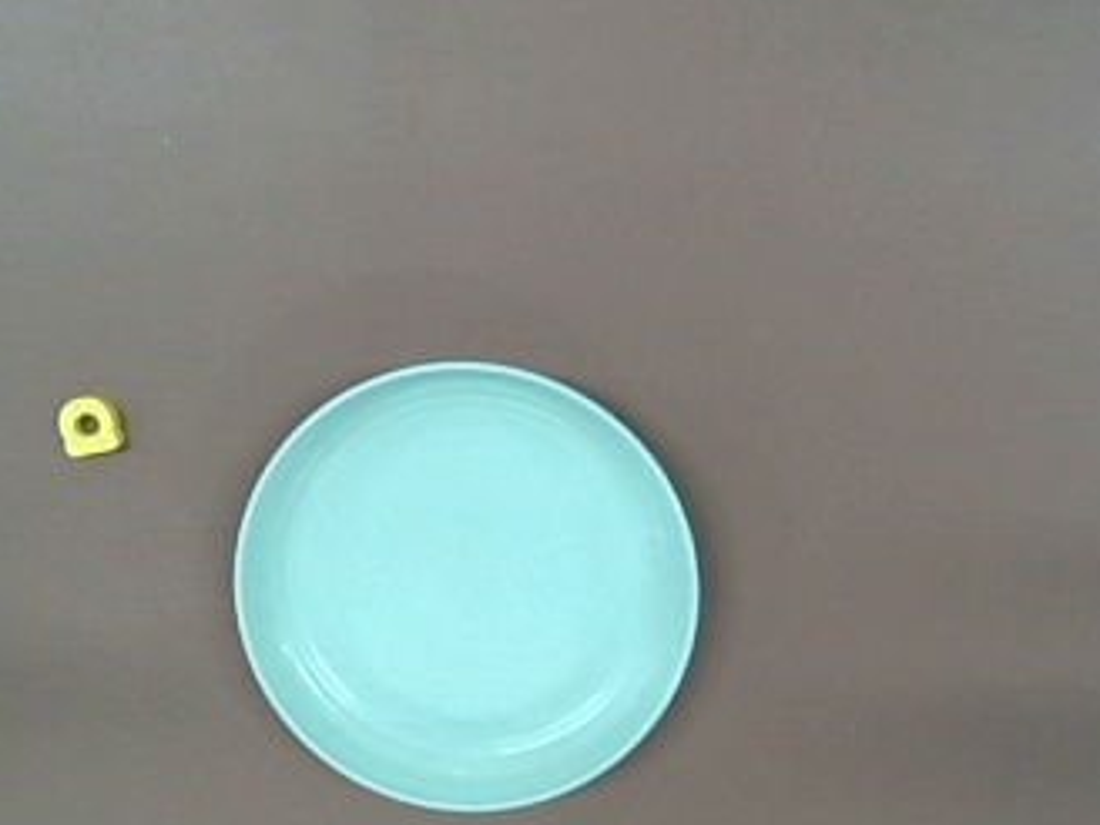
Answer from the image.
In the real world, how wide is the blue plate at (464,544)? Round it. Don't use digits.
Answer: twenty centimetres
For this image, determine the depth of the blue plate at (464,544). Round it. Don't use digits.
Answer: fifty-seven centimetres
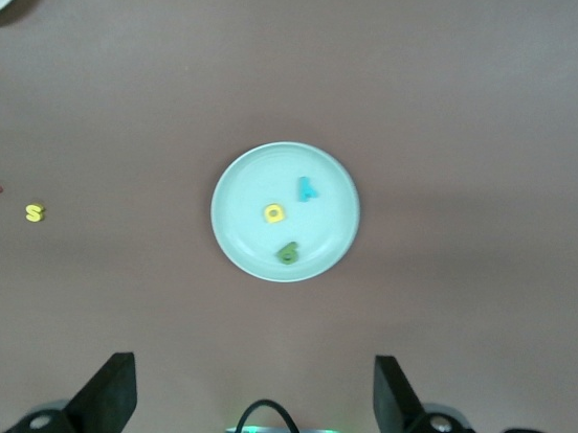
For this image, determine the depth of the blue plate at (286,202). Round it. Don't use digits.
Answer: fifty-six centimetres
